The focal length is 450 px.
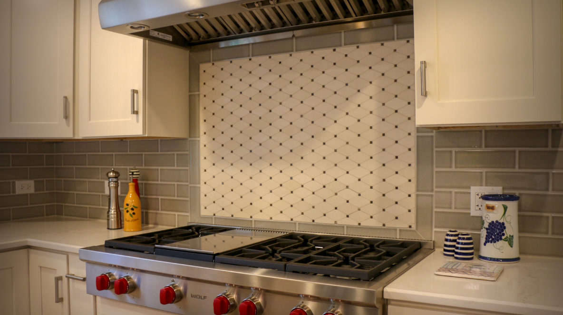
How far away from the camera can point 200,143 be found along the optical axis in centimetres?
235

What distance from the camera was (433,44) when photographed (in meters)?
1.48

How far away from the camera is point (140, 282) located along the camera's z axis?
1.66 m

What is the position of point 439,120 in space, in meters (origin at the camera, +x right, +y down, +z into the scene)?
(0.51, -0.12, 1.47)

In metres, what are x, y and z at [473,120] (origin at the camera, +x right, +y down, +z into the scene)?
(0.61, -0.12, 1.43)

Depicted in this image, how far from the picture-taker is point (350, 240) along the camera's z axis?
1.84 meters

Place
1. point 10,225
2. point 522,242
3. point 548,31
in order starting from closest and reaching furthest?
point 548,31 < point 522,242 < point 10,225

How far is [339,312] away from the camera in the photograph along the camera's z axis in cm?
125

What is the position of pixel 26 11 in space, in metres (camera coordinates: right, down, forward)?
(-1.33, -0.76, 2.36)

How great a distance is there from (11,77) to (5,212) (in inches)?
35.3

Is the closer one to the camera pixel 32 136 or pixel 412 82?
pixel 412 82

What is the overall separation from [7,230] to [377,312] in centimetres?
209

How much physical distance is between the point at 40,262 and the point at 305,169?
1.31 m

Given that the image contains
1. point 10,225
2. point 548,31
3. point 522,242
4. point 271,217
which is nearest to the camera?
point 548,31

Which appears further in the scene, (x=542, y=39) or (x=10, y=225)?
(x=10, y=225)

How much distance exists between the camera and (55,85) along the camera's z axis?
2.37 m

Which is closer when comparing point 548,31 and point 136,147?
point 548,31

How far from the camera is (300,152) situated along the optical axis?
2.06m

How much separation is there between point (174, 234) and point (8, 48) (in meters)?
1.33

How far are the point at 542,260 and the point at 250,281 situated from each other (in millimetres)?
1033

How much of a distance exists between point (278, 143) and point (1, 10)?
1.61 m

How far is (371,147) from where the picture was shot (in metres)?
1.90

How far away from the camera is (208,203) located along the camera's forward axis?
2330mm
